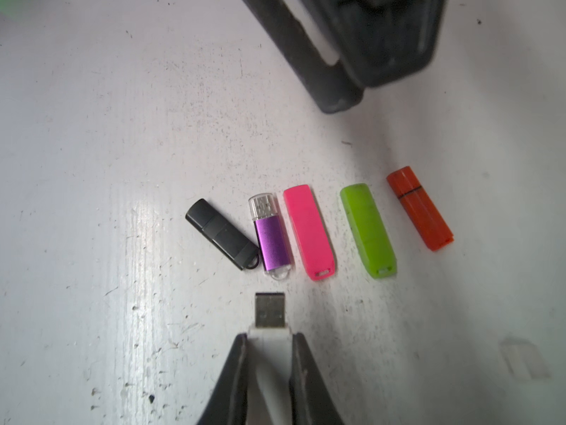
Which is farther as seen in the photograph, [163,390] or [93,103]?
[93,103]

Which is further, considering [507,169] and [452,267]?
[507,169]

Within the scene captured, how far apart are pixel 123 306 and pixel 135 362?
30 mm

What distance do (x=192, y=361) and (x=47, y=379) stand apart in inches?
3.10

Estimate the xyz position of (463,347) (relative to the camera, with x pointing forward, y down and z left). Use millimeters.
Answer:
(151, 76, -108)

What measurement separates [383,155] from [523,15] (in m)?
0.222

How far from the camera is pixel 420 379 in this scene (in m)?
0.144

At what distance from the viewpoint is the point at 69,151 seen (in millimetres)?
163

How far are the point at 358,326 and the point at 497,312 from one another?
0.090 m

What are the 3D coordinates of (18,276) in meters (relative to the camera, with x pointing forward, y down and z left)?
(0.137, 0.037, 0.163)

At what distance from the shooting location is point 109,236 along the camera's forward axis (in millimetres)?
149

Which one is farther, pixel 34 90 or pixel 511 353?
pixel 34 90

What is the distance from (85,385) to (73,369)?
11 millimetres

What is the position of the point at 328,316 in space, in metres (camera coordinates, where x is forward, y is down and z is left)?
(0.148, 0.059, -0.027)

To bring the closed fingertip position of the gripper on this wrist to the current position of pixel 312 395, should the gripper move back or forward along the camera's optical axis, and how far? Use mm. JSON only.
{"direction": "back", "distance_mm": 30}

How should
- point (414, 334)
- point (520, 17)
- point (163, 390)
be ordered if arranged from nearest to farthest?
point (163, 390) < point (414, 334) < point (520, 17)

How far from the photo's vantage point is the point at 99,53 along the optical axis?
0.190 meters

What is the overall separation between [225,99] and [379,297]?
0.571 ft

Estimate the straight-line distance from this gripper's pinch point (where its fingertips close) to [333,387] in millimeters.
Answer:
68

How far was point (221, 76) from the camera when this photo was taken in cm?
19.4

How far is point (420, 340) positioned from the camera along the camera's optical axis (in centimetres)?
15.0

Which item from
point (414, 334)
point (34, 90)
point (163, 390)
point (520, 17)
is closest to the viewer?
point (163, 390)

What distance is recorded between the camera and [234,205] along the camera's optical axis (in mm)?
163

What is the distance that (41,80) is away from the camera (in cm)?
17.8

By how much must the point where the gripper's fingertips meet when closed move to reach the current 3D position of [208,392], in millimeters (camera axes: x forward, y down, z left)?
(35, 43, 36)

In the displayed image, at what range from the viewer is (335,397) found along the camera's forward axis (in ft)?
0.447

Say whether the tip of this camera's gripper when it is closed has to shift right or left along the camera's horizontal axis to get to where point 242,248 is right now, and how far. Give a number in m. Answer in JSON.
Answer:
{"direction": "left", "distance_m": 0.020}
